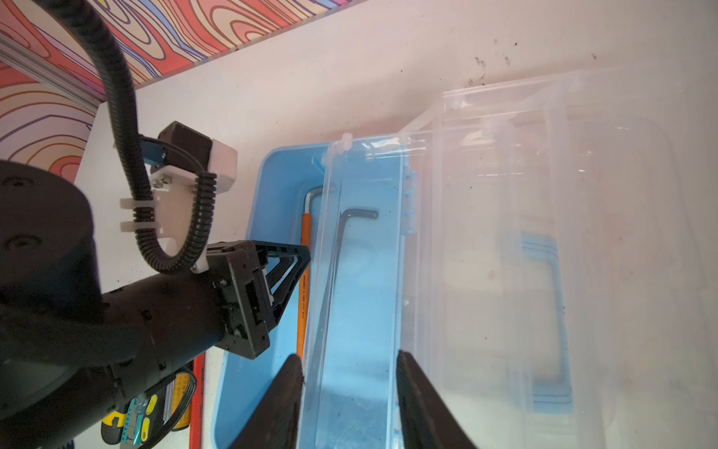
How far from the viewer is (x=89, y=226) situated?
0.276ft

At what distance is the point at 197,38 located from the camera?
49.0 centimetres

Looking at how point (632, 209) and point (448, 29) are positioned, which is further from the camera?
point (448, 29)

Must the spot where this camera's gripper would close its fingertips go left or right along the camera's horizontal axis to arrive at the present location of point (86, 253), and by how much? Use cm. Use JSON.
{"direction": "left", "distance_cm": 8.2}

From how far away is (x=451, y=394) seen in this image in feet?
0.716

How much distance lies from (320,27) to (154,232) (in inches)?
15.69

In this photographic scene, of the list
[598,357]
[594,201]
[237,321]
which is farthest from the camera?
[594,201]

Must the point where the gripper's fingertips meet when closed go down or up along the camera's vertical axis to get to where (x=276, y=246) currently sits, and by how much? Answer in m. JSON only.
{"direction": "up", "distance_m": 0.033}

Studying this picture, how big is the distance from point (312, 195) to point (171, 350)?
210mm

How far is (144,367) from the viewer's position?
129mm

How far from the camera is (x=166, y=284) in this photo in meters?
0.152

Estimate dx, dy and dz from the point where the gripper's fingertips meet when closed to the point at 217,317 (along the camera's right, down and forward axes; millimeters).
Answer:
(-81, 6, 68)

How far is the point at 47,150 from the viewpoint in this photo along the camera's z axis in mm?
566

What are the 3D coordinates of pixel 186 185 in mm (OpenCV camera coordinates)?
(-105, -24, 167)

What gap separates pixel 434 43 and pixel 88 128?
83.1 centimetres

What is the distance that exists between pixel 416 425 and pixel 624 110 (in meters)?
0.318

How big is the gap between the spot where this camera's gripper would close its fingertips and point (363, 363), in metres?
0.175

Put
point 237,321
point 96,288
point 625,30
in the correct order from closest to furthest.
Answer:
point 96,288 → point 237,321 → point 625,30

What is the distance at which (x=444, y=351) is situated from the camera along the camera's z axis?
8.99 inches

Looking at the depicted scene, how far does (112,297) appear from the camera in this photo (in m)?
0.136

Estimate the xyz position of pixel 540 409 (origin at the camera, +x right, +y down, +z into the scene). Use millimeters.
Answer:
(154, 136, 196)

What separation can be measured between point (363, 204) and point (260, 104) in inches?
9.96

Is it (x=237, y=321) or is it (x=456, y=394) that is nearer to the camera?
(x=237, y=321)

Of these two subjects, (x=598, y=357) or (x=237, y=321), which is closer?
(x=237, y=321)

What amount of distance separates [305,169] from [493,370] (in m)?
0.259

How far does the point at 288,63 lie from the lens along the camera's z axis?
40.7cm

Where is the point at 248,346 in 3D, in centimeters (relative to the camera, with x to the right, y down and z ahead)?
(-6.1, 7.3, 15.9)
